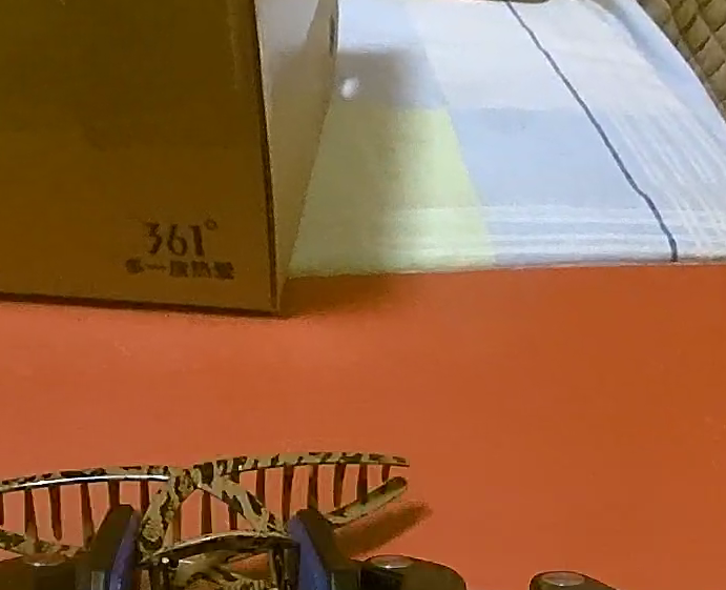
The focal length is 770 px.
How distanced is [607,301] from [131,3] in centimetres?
18.8

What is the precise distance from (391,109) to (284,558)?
29.7cm

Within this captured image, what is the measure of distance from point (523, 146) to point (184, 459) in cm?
22.3

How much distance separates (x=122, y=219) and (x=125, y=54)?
5.8 centimetres

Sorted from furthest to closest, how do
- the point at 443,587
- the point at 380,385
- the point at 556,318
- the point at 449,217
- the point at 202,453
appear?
the point at 449,217
the point at 556,318
the point at 380,385
the point at 202,453
the point at 443,587

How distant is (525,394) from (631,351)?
4.6 centimetres

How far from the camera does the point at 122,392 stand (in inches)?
9.26

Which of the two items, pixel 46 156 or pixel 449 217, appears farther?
pixel 449 217

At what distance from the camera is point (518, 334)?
0.262m

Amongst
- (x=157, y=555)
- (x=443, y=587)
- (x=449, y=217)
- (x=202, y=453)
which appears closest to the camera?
(x=443, y=587)

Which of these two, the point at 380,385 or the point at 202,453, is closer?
the point at 202,453

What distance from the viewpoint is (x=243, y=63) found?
0.675 feet

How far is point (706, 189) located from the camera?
1.106 ft

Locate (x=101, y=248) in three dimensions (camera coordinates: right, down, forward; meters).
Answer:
(-0.086, -0.016, 0.250)

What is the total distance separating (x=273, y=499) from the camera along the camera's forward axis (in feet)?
0.526

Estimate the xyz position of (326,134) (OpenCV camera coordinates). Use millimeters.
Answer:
(-16, -75, 363)

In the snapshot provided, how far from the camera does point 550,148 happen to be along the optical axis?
359 mm

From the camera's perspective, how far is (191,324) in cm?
26.2

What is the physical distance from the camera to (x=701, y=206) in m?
0.326

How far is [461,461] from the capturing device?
0.722ft

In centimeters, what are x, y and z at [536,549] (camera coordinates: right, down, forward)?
(4.7, 6.5, 19.7)

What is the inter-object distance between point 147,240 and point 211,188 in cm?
3.1
